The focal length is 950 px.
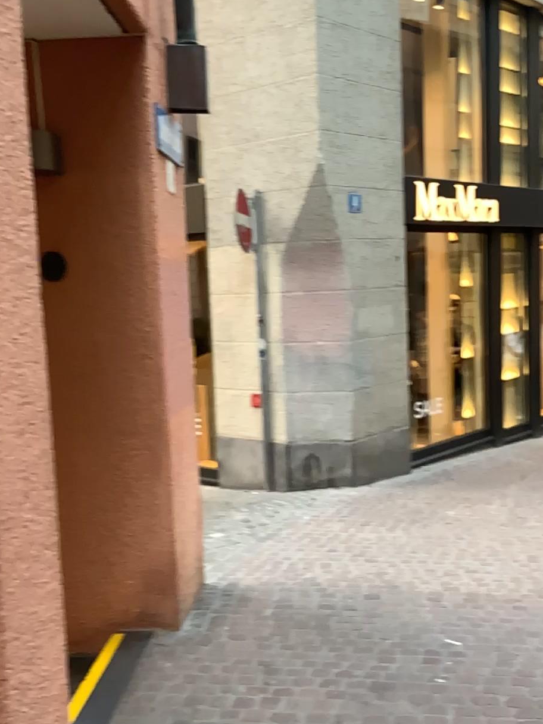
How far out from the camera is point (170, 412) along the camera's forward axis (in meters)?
4.71

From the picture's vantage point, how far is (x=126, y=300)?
4.46 m

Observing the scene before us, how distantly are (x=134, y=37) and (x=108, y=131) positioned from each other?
42 centimetres

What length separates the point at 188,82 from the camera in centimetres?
482

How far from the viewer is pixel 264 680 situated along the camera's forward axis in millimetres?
3802

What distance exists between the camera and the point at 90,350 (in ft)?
14.2

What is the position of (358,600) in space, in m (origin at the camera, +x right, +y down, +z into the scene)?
(0.44, 1.22, 4.83)

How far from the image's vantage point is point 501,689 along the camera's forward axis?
12.0ft

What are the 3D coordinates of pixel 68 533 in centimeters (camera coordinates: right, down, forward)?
(-94, 79, 438)

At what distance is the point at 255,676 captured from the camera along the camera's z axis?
12.6 ft

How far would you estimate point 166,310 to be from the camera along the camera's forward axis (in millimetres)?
4614

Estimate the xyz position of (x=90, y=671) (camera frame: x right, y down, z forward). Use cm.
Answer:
(-72, 123, 375)

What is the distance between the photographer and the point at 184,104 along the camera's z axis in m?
4.81
